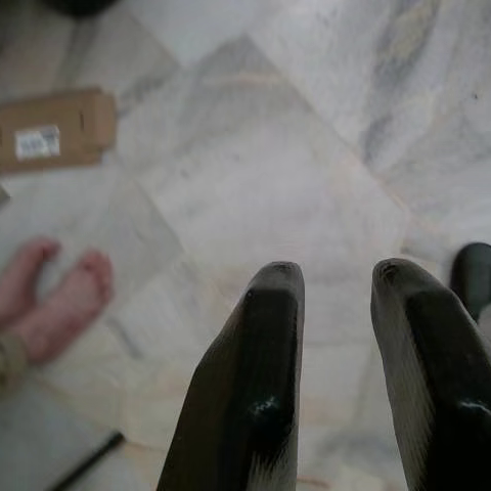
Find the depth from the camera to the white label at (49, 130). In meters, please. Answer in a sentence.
Measured from the camera, the white label at (49, 130) is 0.813 meters away.
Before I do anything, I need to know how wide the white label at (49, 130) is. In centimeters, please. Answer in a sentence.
The span of the white label at (49, 130) from edge to edge is 6.1 centimeters.
